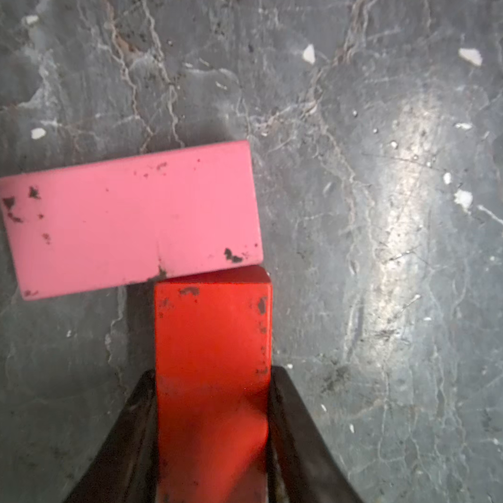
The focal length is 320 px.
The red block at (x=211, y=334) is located 1.3 inches from the end effector's fingertips.
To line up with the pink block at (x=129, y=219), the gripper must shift left.
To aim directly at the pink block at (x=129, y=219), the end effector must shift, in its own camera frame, up.
